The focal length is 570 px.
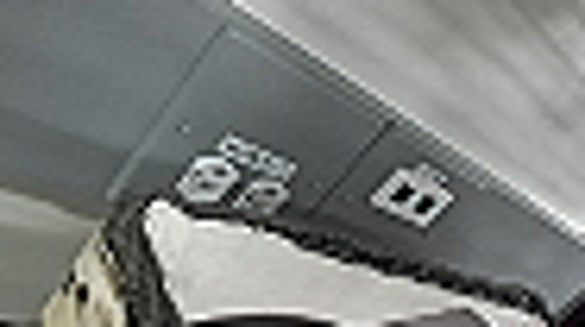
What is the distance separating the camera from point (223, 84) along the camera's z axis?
0.980ft

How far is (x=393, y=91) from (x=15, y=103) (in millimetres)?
241

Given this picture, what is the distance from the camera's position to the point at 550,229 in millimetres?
523

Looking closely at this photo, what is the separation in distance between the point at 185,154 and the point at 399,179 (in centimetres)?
15.1

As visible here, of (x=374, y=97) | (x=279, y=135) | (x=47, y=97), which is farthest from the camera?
(x=374, y=97)

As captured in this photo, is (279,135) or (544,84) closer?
(279,135)

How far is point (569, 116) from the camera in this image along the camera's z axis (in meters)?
0.49

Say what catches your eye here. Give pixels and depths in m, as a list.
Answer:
- grey wall strip (279, 122): 0.325 m

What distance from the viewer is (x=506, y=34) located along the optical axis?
409 mm

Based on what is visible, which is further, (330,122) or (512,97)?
(512,97)

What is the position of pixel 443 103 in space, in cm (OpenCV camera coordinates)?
(11.6, -4.6, 42.9)

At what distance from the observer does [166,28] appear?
0.27 metres

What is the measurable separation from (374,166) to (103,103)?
174mm

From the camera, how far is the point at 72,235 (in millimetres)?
389

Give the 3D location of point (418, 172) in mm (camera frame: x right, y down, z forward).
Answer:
(88, 7, 389)

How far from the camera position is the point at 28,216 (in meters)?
0.37

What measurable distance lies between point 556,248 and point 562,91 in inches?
6.78

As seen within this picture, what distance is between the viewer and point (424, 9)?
0.37 meters
